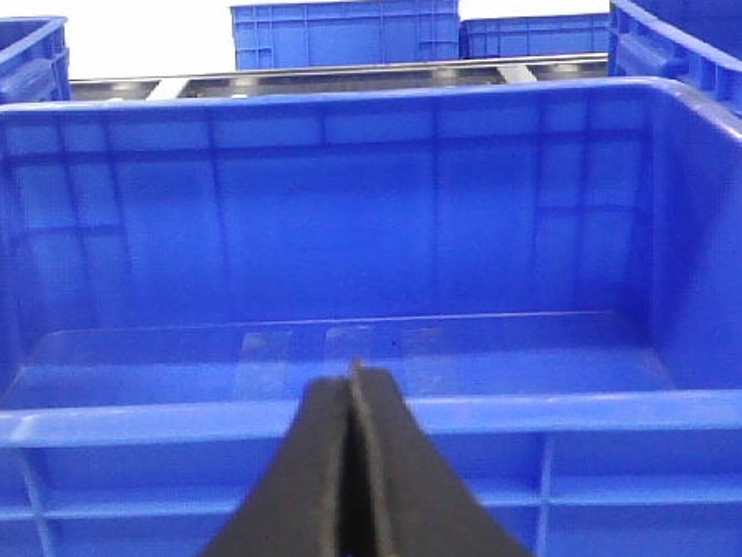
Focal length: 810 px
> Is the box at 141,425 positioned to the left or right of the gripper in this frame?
left
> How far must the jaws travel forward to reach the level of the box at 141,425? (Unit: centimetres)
8.5 cm
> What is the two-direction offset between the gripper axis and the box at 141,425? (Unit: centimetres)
5.5 cm to the left, 5.8 cm down
